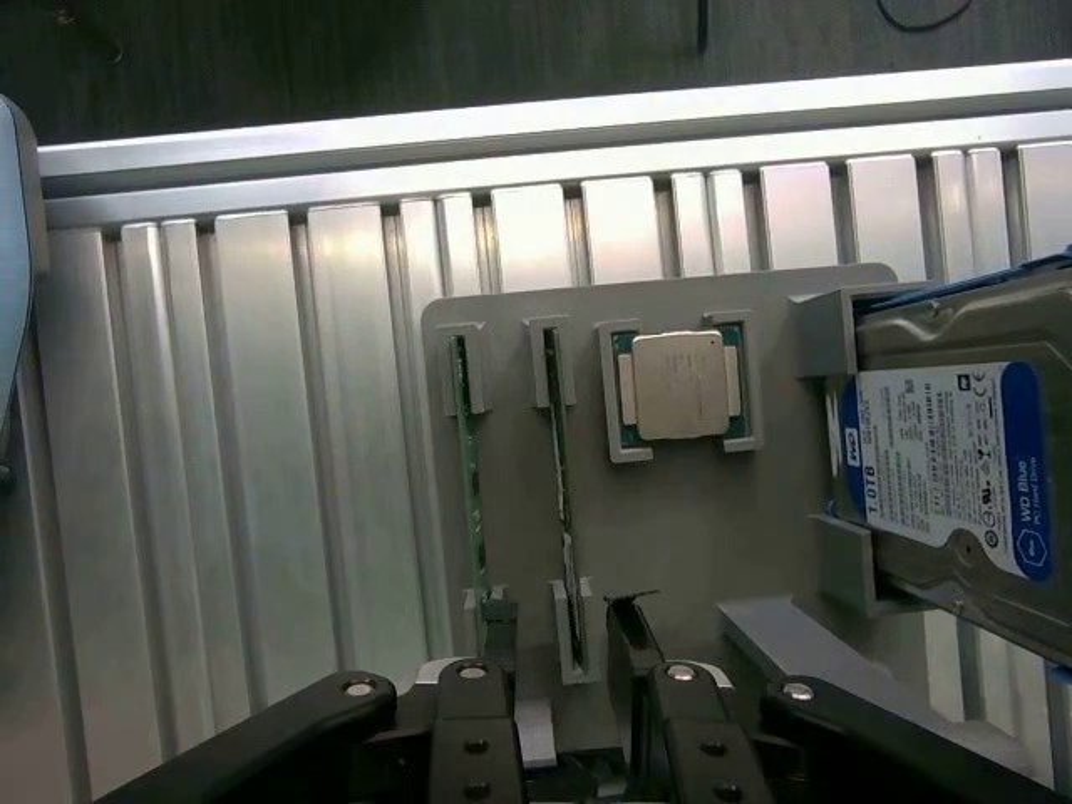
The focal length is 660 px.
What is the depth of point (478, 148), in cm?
28.9
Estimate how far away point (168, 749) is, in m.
0.284
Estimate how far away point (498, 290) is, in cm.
29.0
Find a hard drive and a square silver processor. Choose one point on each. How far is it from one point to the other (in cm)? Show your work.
Hard drive: at (950, 443), depth ~ 20.2 cm
Square silver processor: at (679, 367), depth ~ 26.8 cm
Gap across the image ~ 7.5 cm
Depth gap = 26.8 - 20.2 = 6.6 cm
Distance = sqrt(gap across the image**2 + depth gap**2) = sqrt(7.5**2 + 6.6**2) = 10.0 cm
